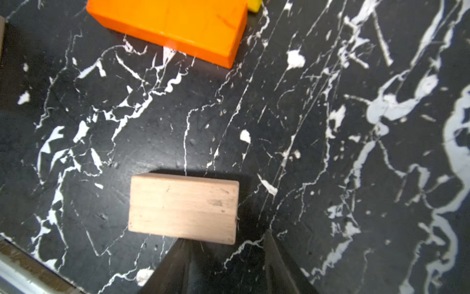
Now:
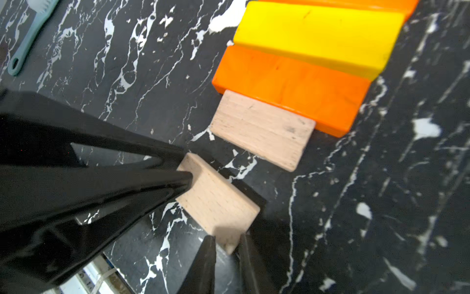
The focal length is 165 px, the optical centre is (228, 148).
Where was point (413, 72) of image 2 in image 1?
[291, 4]
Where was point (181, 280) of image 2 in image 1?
[78, 229]
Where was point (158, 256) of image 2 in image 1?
[51, 210]
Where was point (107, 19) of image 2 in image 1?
out of view
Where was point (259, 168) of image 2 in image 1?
[155, 105]
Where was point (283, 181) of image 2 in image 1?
[178, 116]
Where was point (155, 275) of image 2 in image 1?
[49, 230]
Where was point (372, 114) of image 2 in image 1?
[256, 45]
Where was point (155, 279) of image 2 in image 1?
[49, 234]
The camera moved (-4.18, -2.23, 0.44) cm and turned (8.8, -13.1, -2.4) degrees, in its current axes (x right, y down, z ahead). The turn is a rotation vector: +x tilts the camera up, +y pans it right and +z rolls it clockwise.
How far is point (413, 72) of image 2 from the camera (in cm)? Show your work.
Match in image 1: (291, 4)
Lens distortion: small, but non-square pixels can throw off triangulation
Depth by eye ≈ 9.3 cm
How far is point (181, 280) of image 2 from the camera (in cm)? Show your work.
Match in image 1: (78, 229)
Lens distortion: small, but non-square pixels can throw off triangulation
Depth by eye ≈ 11.5 cm
